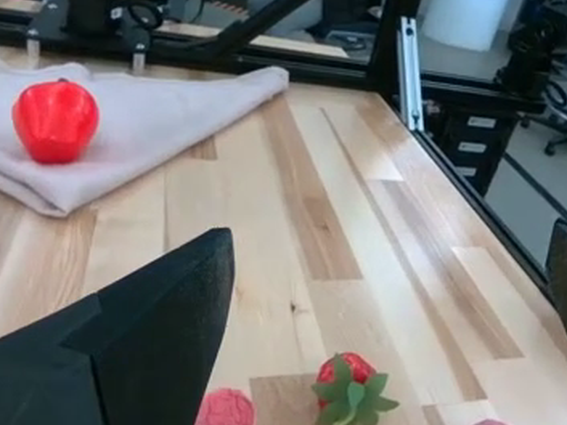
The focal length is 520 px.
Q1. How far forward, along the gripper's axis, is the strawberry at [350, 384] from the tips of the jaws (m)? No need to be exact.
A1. 0.10

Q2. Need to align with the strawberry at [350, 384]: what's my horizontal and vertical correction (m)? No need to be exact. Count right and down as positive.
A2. (-0.01, 0.13)

